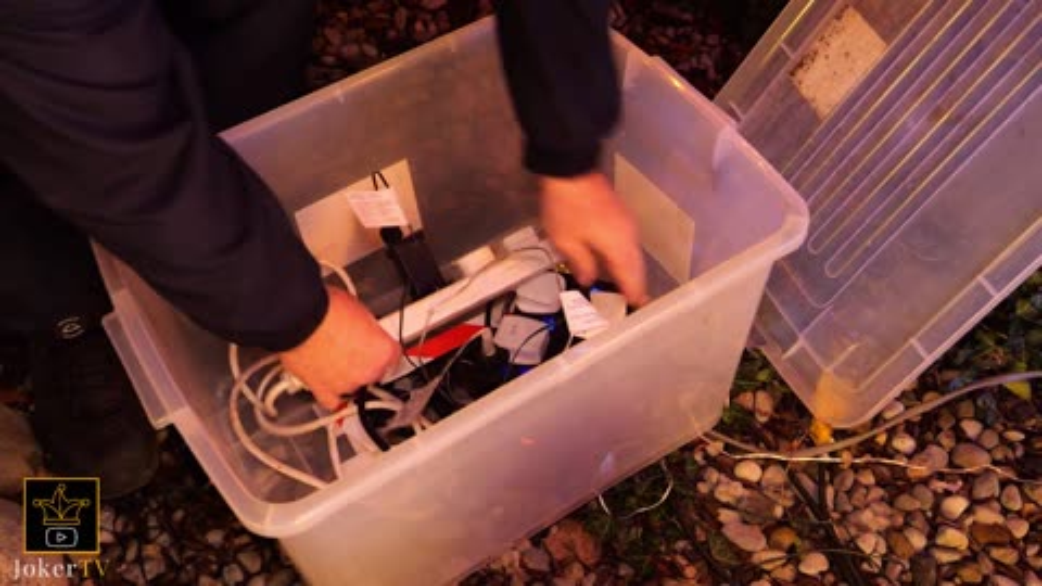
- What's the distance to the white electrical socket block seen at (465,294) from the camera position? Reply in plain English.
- From the look of it, the white electrical socket block seen at (465,294) is 2.01 m from the camera.
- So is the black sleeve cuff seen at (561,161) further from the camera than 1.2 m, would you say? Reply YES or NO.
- YES
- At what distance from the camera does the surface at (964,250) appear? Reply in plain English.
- From the lens, the surface at (964,250) is about 1.87 m away.
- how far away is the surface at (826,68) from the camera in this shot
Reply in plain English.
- The depth of the surface at (826,68) is 2.04 m.
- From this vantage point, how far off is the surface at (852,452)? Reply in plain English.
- Along the camera's viewing axis, the surface at (852,452) is 2.10 m out.
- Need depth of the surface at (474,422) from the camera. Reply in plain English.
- The scene depth at the surface at (474,422) is 1.65 m.
